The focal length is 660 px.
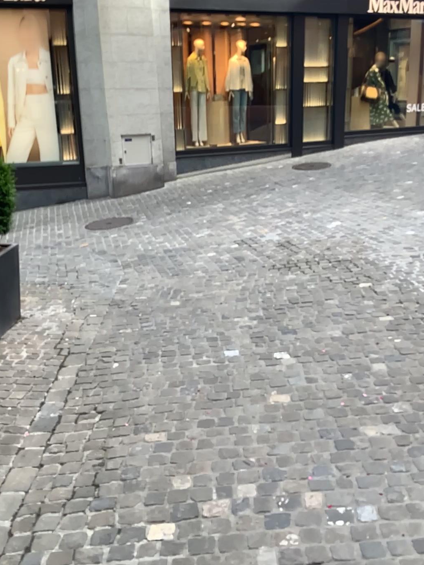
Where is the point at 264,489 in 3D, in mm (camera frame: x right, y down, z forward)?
(213, 833, 2655)

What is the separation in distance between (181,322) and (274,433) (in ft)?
5.83

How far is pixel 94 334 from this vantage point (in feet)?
15.2

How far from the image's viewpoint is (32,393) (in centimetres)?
378

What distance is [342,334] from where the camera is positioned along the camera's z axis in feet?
14.0

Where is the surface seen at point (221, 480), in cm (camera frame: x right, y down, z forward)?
(4, 82, 275)

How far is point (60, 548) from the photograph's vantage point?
2.42 meters

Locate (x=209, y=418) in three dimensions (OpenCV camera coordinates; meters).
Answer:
(-0.01, 0.68, 3.32)

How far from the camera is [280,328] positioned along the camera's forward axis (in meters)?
4.48

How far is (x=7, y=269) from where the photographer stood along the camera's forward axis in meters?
4.81

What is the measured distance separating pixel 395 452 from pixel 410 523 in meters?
0.50

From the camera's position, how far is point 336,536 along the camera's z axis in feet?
7.67

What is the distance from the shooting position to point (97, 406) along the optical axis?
3572mm

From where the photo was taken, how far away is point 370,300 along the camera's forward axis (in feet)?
15.8
